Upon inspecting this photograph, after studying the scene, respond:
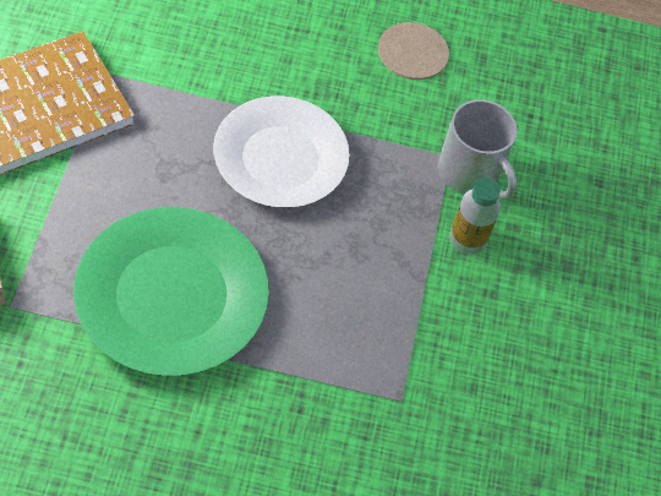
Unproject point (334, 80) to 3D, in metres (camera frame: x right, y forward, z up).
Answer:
(0.005, 1.615, 0.211)

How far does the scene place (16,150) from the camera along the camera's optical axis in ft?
4.877

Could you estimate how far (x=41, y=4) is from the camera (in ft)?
5.334

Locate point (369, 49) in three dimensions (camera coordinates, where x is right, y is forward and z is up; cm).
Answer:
(5.0, 164.7, 25.4)

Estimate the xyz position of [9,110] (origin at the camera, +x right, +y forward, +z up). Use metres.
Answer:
(-0.375, 1.513, 0.160)

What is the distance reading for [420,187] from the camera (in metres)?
1.543

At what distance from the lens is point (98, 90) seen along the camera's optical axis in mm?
1543

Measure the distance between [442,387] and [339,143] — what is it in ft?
1.078

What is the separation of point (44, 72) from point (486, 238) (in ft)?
1.845

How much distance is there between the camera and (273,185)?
1517 millimetres

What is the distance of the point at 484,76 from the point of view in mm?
1646

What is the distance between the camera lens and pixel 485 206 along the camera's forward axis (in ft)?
4.689

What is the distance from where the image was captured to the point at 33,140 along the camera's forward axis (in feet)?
4.908

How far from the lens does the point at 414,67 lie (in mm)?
1635

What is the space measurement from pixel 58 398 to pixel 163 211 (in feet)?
0.814
